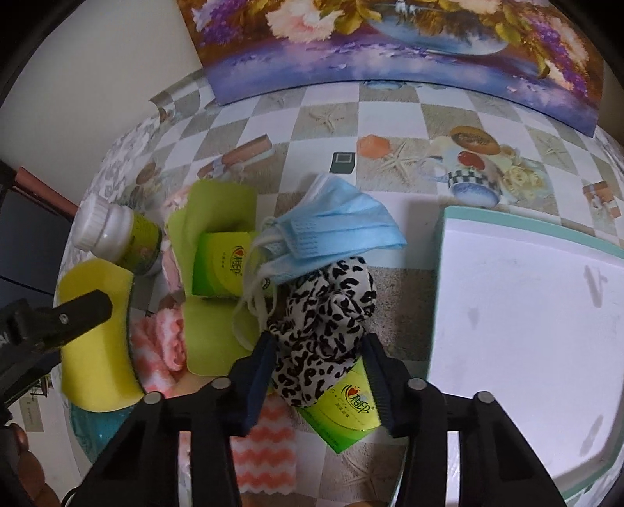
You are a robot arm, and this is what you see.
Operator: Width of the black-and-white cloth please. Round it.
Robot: 4 cm.
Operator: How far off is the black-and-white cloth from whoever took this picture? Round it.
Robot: 11 cm.
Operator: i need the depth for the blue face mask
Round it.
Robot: 14 cm.
